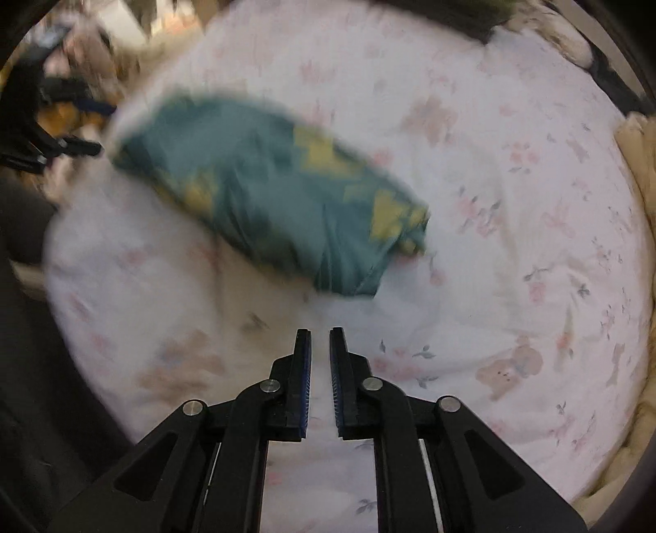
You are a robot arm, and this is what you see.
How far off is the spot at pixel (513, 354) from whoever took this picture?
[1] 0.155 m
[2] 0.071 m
[1] 0.155 m
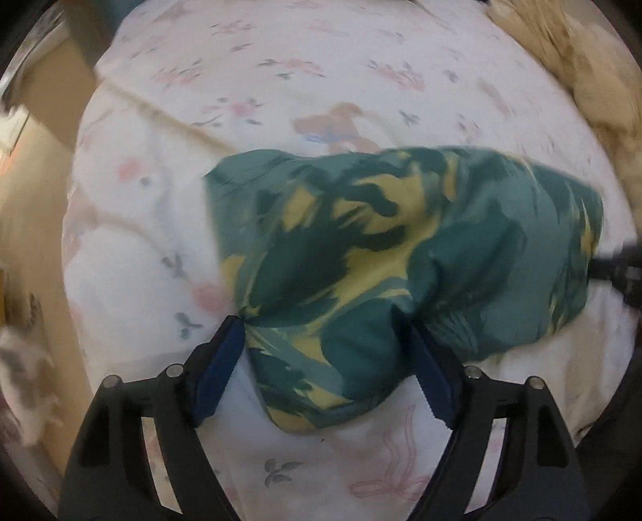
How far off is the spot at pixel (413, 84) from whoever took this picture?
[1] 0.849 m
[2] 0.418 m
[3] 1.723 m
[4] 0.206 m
[4] 0.206 m
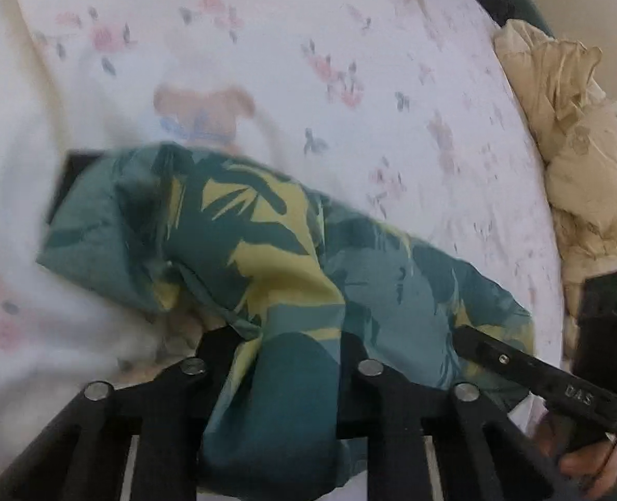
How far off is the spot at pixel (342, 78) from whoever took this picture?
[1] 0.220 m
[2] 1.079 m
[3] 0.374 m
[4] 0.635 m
[1] 0.220 m
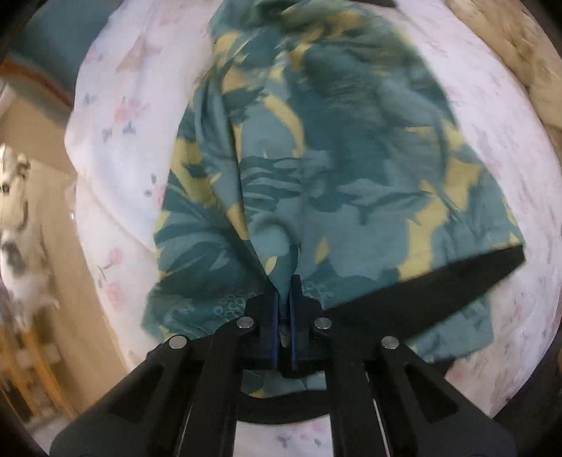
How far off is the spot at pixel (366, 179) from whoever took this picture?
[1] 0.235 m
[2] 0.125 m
[2] 0.125 m
